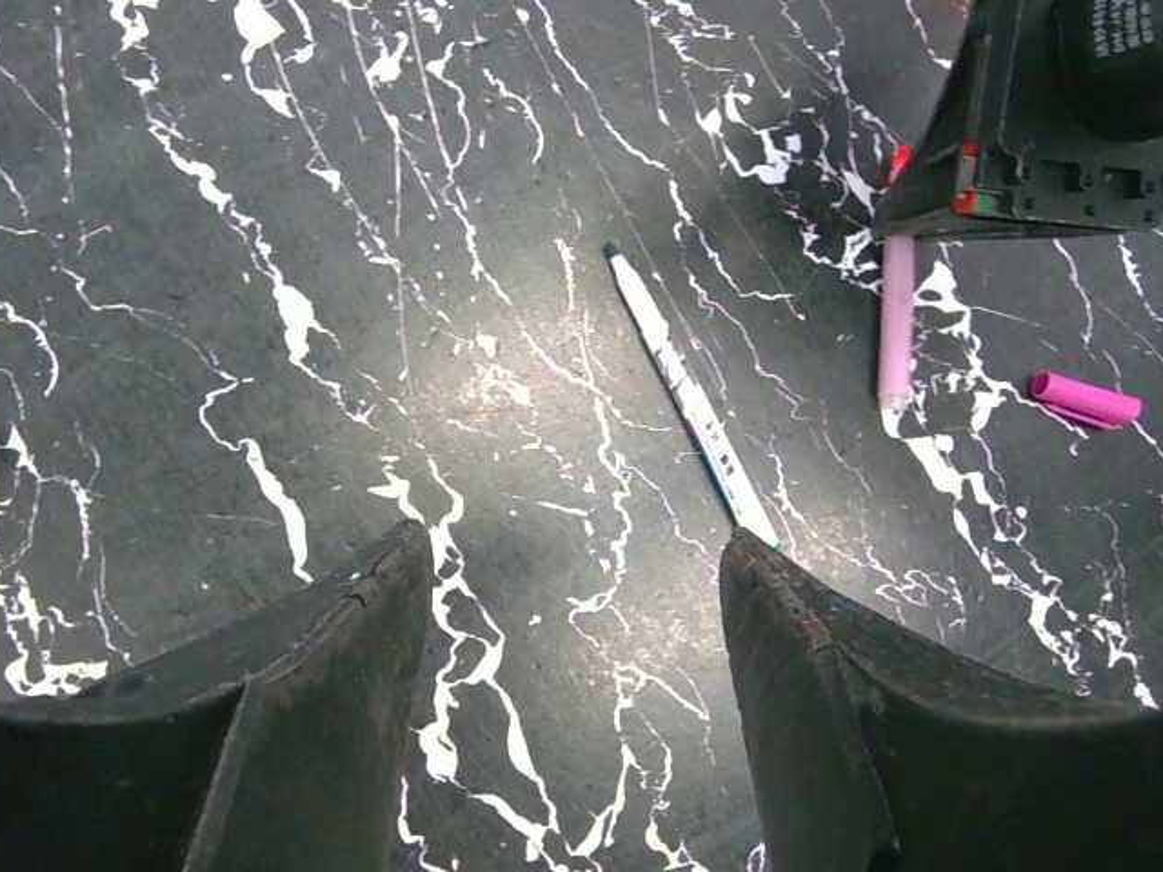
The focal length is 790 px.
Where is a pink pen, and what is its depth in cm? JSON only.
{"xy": [896, 309], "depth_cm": 30.4}
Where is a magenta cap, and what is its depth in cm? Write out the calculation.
Pixel: (1089, 404)
Endpoints: (1031, 387), (1134, 417)
Apparent size = sqrt((1134 - 1031)^2 + (417 - 387)^2) = 107 px
Actual size: about 4.3 cm
Depth = focal length * actual size / apparent size = 790 * 4.3 / 107 = 31.7 cm
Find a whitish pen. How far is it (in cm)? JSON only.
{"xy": [693, 404], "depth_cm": 29.0}
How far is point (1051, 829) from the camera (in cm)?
5.0
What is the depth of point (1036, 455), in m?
0.32
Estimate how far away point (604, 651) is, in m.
0.29
